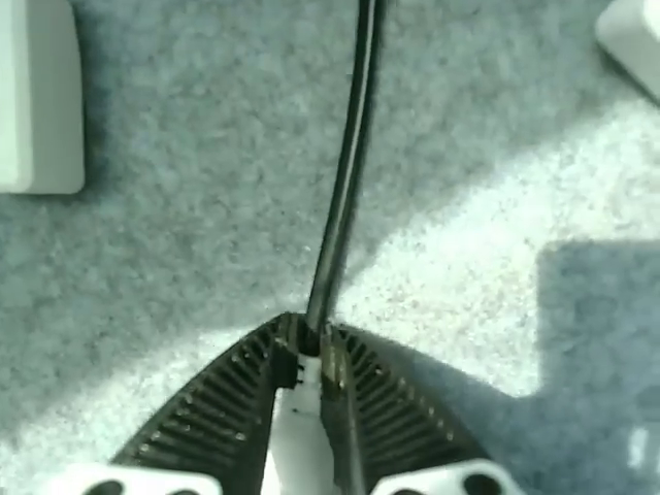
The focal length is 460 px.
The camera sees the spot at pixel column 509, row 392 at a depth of 0.105 m.
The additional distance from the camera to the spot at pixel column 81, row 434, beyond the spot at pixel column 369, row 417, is 0.028 m.
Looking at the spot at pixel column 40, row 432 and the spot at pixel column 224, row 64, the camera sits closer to the spot at pixel column 224, row 64.
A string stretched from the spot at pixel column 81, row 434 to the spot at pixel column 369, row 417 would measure 0.079 m.
